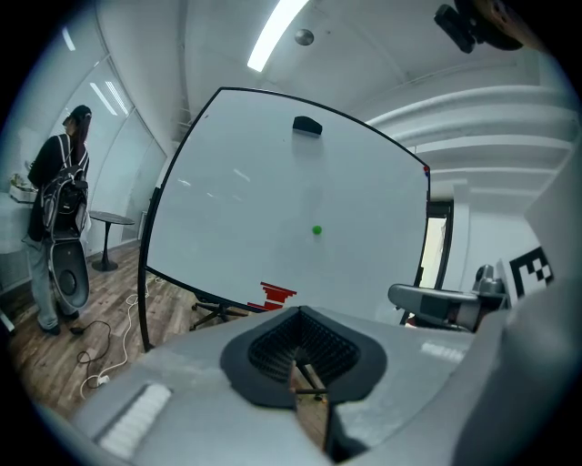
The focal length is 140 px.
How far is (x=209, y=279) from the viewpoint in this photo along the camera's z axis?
0.433 metres

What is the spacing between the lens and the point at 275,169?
45.9 centimetres

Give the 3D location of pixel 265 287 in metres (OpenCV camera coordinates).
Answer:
(-0.099, 0.183, 0.457)

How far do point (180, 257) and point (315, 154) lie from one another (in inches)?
25.01

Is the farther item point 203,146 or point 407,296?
point 203,146

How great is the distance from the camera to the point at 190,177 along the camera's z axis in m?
0.421

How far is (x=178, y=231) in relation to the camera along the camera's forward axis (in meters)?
0.417

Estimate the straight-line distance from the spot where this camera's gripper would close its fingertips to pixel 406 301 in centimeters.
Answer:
11.0

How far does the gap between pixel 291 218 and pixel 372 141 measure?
20.74 inches

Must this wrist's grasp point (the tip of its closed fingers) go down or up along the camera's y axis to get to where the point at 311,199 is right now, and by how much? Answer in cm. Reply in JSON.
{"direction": "up", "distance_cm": 17.8}

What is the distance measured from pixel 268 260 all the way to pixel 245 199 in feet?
0.732

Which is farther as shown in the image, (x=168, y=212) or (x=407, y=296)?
(x=168, y=212)

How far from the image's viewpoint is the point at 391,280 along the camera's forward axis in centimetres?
51.7

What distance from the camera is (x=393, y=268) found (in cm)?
51.8

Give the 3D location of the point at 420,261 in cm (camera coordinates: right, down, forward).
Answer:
(63.7, 13.5, 54.2)

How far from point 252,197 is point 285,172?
0.485 feet

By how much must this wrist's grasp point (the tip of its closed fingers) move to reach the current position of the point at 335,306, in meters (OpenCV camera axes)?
(0.150, 0.224, 0.377)

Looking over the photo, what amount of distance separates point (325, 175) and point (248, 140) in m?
0.320

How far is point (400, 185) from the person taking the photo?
1.720 ft

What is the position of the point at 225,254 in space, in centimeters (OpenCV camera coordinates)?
(-23.4, 6.7, 44.0)

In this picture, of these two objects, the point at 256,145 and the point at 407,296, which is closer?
the point at 407,296

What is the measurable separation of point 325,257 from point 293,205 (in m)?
0.215

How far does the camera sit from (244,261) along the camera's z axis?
0.448 metres

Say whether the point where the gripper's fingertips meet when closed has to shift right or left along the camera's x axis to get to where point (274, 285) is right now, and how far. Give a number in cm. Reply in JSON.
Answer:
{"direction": "left", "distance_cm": 7.8}

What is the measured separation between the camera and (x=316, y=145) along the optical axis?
0.478m
